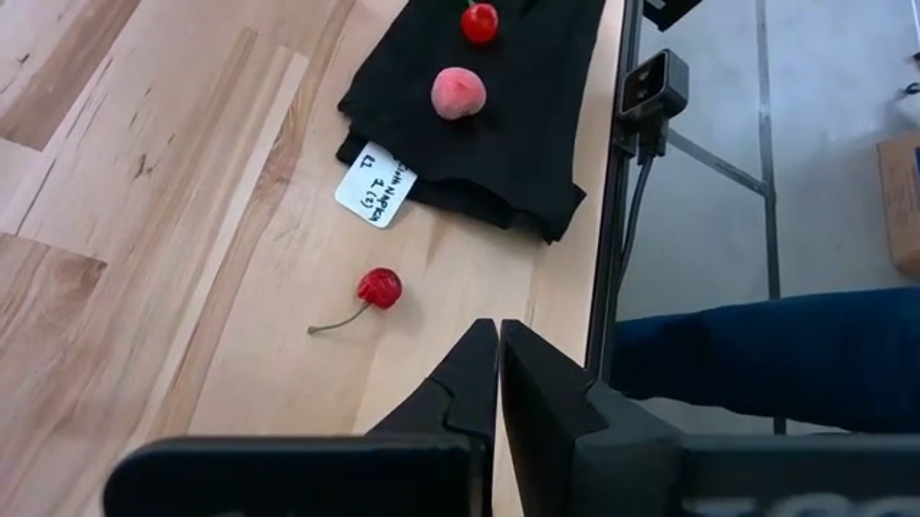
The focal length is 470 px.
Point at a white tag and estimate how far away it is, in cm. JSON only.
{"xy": [371, 191], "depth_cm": 27.8}
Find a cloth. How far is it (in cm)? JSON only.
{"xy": [490, 158], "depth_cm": 29.5}
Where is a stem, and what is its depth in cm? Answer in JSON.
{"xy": [327, 328], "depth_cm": 25.1}
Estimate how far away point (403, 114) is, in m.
0.30
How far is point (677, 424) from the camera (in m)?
1.43
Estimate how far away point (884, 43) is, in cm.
301.8
